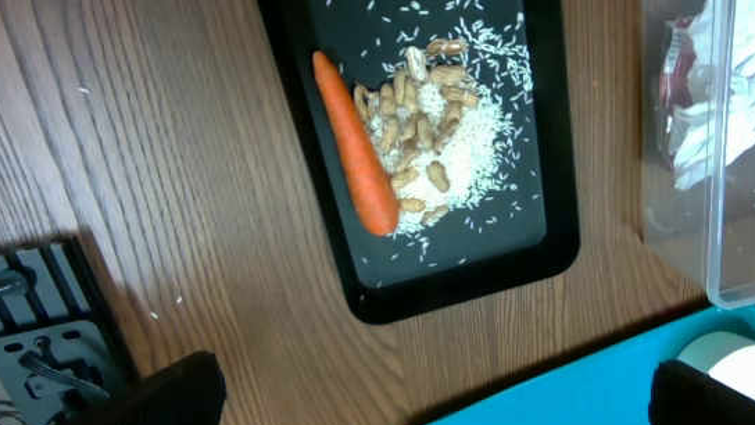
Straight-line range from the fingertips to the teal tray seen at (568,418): 43.6 centimeters.
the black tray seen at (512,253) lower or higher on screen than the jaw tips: Higher.
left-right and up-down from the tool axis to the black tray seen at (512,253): Right 6.4 centimeters; down 12.8 centimeters.
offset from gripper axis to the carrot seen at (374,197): Left 4.7 centimeters; down 5.7 centimeters.
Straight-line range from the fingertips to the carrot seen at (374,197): 23.9 centimeters.
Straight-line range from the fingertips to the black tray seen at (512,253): 30.4 centimeters.
